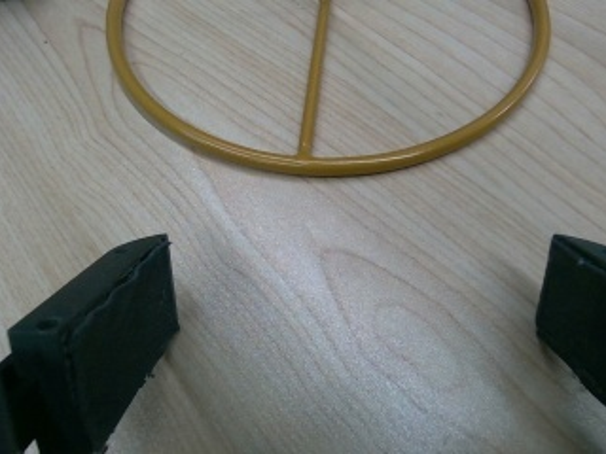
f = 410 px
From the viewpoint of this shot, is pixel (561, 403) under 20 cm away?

Yes.

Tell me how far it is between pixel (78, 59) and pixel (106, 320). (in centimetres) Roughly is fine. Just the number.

12

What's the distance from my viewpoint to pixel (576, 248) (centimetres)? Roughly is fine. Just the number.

7

